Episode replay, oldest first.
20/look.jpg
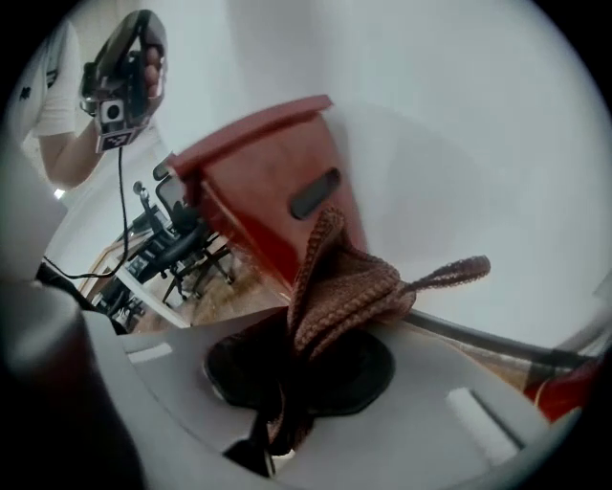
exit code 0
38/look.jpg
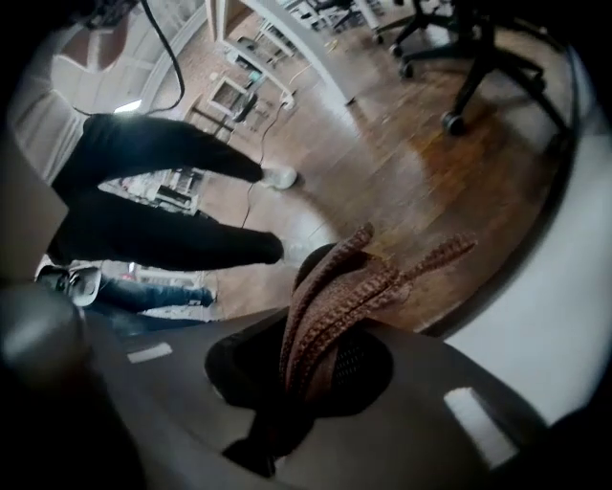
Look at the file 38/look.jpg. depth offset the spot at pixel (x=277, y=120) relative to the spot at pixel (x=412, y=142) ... 42 centimetres.
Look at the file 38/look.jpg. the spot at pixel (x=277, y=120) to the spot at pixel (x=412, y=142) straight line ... 79 centimetres.
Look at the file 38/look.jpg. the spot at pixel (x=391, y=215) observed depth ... 34 centimetres.
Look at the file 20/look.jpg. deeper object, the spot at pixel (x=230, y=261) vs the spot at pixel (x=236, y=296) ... The spot at pixel (x=230, y=261).
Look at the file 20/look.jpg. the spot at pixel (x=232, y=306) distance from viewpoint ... 74 centimetres.
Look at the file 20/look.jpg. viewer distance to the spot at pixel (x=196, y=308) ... 83 centimetres.
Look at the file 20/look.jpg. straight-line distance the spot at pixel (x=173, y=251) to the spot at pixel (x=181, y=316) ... 52 centimetres.
